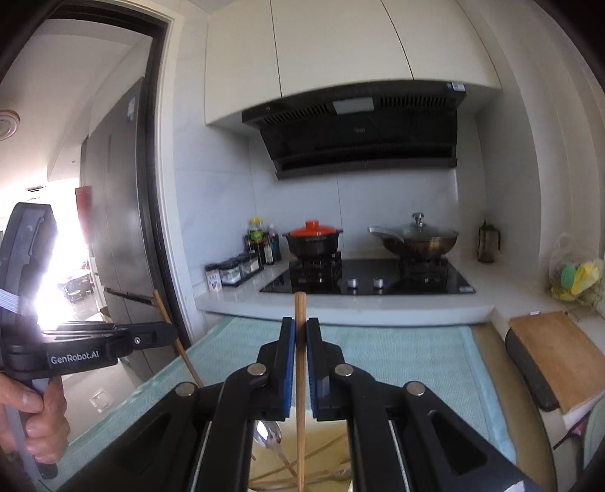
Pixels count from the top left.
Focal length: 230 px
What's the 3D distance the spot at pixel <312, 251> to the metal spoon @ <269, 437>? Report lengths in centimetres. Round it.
71
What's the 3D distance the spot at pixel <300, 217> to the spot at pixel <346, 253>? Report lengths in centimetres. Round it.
31
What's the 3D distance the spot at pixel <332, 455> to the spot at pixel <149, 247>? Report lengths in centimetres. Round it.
89
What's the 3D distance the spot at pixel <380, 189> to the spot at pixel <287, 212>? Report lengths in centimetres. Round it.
51
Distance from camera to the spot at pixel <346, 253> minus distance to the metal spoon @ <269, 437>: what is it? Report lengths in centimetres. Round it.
95
